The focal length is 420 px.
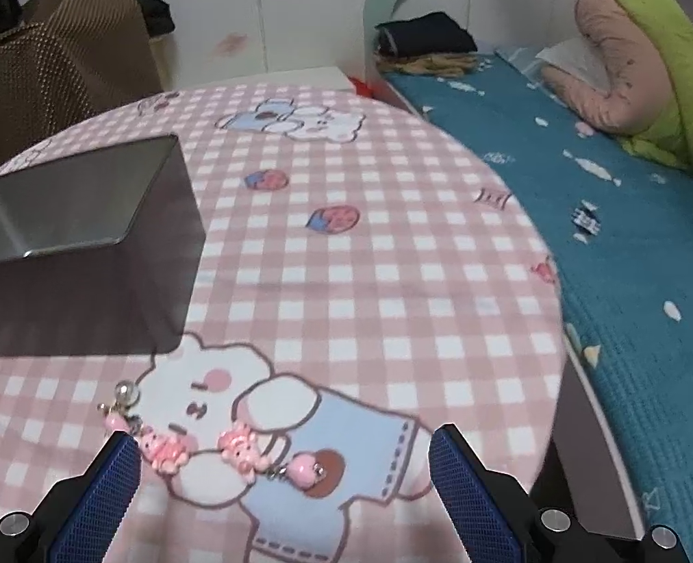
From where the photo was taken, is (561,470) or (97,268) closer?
(97,268)

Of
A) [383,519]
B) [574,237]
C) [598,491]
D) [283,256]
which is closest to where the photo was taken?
[383,519]

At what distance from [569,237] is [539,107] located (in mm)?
699

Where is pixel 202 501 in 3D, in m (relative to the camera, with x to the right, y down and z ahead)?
(-0.052, 0.082, 0.136)

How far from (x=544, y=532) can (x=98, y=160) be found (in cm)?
25.5

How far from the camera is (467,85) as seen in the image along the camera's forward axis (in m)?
1.260

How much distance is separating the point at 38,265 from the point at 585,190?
99.6 centimetres

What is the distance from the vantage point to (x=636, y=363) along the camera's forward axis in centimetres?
51.5

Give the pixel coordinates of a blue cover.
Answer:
(665, 297)

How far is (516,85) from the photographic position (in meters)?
1.308

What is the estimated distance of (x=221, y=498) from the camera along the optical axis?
0.138 meters

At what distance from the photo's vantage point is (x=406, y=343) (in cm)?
19.1

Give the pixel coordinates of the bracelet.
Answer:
(243, 451)

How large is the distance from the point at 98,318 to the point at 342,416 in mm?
115

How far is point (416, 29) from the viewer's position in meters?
1.255

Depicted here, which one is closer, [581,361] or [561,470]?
[581,361]

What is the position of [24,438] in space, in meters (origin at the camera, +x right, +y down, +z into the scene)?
(-0.150, 0.071, 0.147)

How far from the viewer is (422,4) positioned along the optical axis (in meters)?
1.364

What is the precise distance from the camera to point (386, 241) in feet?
0.793
